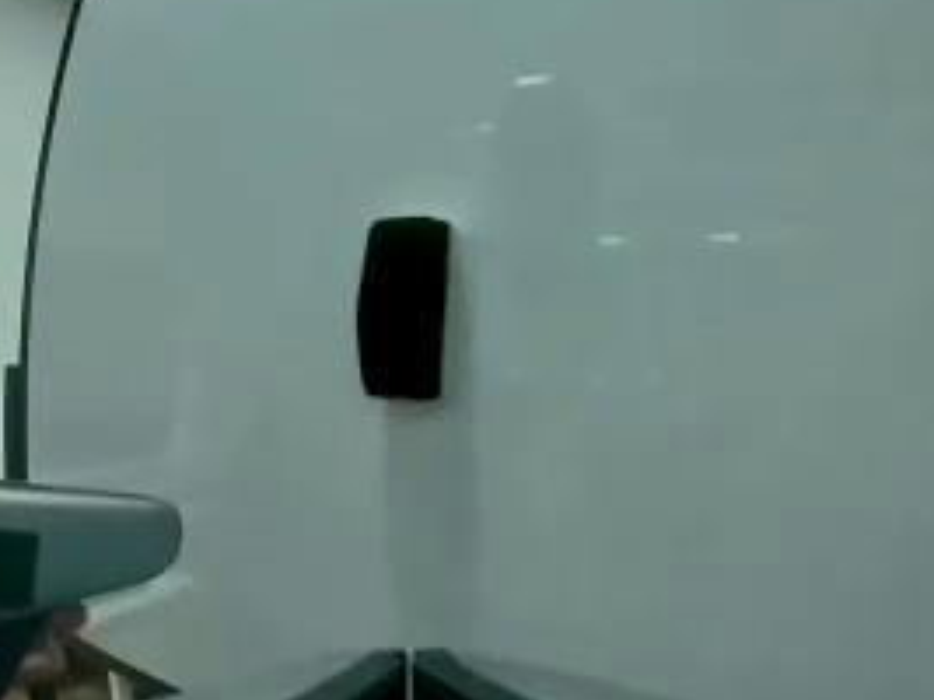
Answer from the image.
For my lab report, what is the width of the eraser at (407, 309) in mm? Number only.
53
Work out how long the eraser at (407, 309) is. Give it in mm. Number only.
110
